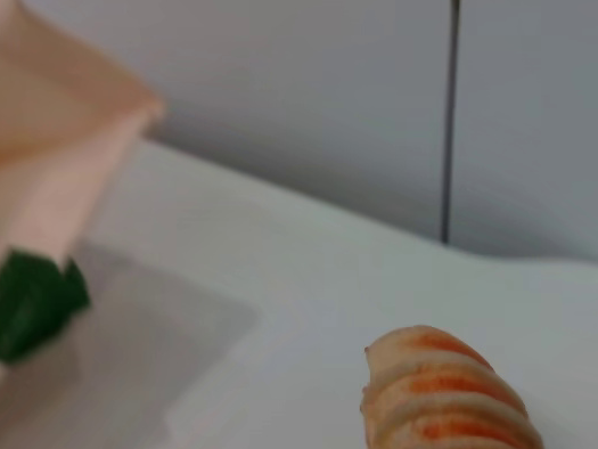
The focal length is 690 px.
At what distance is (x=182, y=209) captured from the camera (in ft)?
1.474

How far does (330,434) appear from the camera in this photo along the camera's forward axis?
0.305 meters

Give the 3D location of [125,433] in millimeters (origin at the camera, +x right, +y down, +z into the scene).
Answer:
(-77, 94, 313)

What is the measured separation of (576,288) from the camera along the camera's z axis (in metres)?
0.367

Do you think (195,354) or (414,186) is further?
(414,186)

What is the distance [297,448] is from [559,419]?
0.117 m

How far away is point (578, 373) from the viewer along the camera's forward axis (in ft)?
1.060

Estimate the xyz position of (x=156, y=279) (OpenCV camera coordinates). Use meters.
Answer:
(-0.081, 0.031, 0.395)

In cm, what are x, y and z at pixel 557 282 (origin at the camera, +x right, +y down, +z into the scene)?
(14.1, 3.1, 37.2)

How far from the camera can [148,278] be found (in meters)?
0.397

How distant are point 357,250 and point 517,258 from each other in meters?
0.101

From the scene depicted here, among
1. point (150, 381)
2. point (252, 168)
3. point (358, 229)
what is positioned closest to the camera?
point (150, 381)

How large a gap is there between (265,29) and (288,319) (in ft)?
0.619

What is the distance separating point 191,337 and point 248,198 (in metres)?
0.123

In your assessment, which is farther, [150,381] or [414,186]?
[414,186]

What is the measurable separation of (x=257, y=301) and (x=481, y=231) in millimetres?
148

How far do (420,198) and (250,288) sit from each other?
128mm

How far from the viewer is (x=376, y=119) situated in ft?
1.385

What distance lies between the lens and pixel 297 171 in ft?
1.610

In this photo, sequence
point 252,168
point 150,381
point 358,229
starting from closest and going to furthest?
point 150,381 → point 358,229 → point 252,168

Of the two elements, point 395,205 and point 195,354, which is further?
point 395,205

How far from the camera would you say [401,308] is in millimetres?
363

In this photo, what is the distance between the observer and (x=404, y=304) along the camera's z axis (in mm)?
365
